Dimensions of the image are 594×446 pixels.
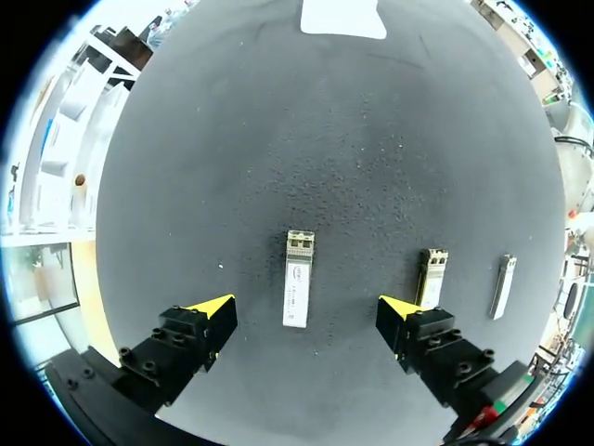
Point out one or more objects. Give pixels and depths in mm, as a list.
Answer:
- optical module [297, 280]: 105 mm

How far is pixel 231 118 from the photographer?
11.5 centimetres

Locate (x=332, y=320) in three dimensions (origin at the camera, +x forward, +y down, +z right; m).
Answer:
(0.111, 0.058, 0.017)

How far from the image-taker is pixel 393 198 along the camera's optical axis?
10.9cm

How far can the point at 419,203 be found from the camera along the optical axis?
0.353 ft

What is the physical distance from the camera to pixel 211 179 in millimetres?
116

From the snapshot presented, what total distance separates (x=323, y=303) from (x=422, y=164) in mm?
109

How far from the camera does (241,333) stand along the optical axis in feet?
0.38

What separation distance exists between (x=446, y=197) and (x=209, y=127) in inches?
6.85

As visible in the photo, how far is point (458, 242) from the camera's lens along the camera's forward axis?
0.345 ft

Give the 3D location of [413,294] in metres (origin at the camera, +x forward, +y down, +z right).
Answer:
(0.108, 0.043, 0.070)

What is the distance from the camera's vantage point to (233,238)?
11.5 cm

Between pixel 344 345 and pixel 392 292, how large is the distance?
0.05m

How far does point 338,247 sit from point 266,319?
0.211ft

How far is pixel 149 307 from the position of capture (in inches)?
4.71
